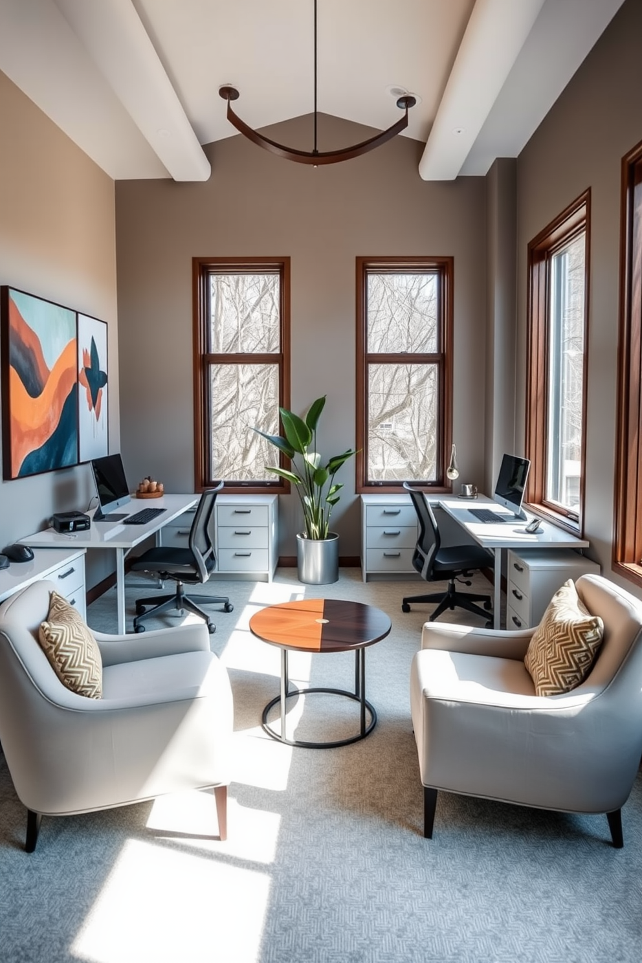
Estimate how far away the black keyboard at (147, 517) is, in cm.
390.0
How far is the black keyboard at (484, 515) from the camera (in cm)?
398.4
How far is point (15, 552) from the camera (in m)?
2.863
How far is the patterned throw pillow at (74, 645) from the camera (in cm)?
191.4
